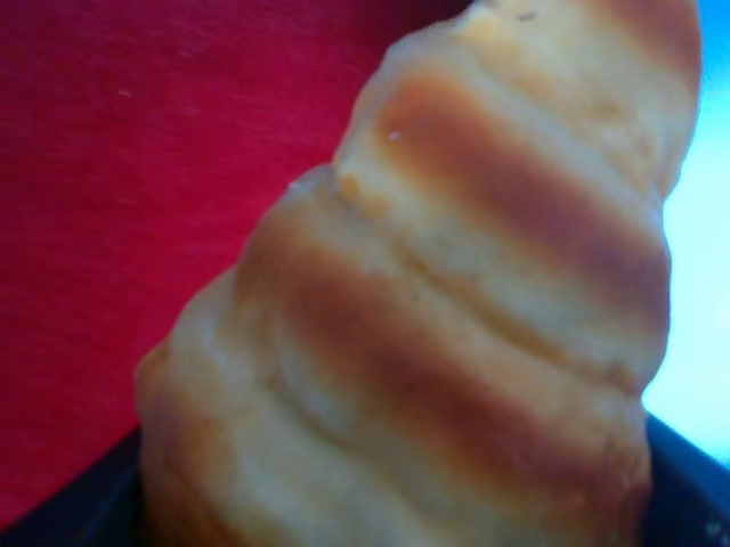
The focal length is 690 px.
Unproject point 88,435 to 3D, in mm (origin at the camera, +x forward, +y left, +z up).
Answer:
(260, 105, -59)

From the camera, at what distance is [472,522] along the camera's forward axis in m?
0.070

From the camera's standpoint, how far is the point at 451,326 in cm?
7.1

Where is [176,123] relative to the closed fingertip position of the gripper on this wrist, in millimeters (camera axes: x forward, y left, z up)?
(111, 69, 82)

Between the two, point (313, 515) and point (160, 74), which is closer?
point (313, 515)

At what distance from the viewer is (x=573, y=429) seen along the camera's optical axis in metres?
0.072

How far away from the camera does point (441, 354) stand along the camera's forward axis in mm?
70

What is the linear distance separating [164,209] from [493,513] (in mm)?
198

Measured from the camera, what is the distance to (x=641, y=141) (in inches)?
3.20

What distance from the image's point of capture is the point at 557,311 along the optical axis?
0.240 ft

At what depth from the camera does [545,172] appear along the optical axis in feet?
0.245

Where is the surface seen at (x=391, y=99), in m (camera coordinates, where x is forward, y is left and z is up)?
(0.081, -0.002, 0.021)

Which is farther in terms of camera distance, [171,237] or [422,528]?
[171,237]

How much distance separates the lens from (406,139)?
0.077 meters

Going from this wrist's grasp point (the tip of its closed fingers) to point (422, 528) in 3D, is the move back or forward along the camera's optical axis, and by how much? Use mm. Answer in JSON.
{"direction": "back", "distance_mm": 54}

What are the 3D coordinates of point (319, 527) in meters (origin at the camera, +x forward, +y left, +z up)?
(0.069, 0.005, -0.025)

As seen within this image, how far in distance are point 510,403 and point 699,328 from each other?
0.200 meters

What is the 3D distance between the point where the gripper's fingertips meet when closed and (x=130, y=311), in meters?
0.158

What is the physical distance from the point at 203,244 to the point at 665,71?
187 millimetres

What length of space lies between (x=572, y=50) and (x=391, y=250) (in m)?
0.033

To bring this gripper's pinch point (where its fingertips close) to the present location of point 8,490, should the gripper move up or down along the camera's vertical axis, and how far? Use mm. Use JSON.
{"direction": "down", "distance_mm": 53}

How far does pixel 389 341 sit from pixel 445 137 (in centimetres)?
2.3

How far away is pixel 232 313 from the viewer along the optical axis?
8.1 cm

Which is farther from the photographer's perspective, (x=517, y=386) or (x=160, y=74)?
(x=160, y=74)

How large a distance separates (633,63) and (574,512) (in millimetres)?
52
